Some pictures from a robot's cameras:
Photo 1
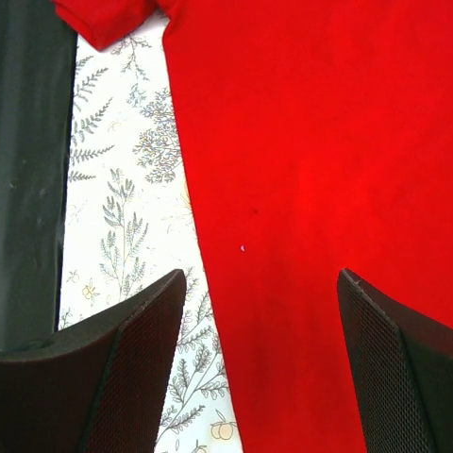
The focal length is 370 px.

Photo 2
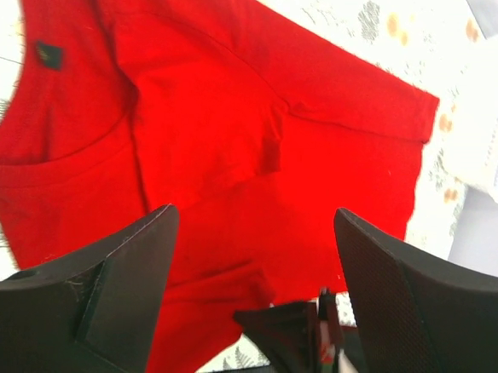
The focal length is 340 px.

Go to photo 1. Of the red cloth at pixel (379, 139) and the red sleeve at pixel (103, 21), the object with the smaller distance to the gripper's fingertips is the red cloth.
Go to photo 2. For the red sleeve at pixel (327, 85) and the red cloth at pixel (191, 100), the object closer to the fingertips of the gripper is the red cloth.
